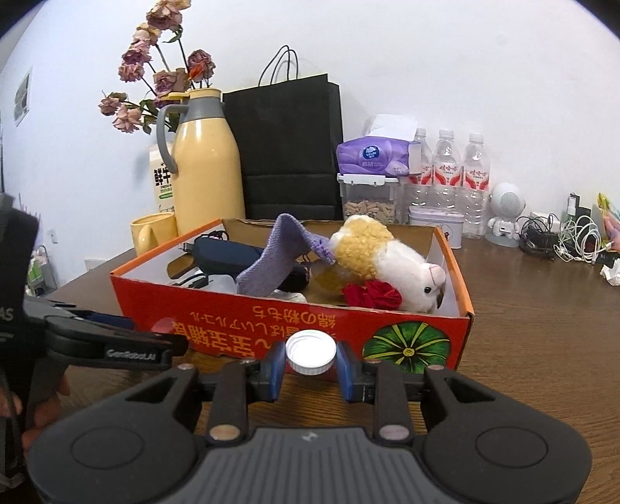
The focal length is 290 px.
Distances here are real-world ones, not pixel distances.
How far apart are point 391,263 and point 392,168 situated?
27.7 cm

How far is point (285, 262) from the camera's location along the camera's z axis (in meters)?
0.260

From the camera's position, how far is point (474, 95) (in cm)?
45.2

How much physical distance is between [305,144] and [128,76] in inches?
18.95

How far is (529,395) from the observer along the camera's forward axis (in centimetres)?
16.8

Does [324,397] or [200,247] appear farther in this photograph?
[200,247]

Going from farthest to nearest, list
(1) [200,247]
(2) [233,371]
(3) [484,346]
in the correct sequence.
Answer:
1. (1) [200,247]
2. (3) [484,346]
3. (2) [233,371]

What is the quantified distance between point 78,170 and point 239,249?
118.5cm

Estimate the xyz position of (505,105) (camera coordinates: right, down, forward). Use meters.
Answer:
(0.425, -0.382, 0.434)

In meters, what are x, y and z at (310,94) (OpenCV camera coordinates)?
(-0.001, -0.351, 0.463)

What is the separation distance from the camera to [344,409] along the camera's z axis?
0.187 m

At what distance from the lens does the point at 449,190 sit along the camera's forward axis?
521 mm

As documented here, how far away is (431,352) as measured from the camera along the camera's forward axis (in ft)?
0.566

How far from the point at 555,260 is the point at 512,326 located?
0.333 metres

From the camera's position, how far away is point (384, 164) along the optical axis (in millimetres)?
456

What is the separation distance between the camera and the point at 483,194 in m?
0.497

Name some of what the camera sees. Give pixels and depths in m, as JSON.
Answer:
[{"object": "box", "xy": [310, 322], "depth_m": 0.189}, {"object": "red flower", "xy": [372, 295], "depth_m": 0.234}, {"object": "plush toy", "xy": [388, 256], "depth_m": 0.248}, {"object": "white bottle cap", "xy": [311, 352], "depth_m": 0.145}]

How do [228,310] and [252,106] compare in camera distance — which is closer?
[228,310]
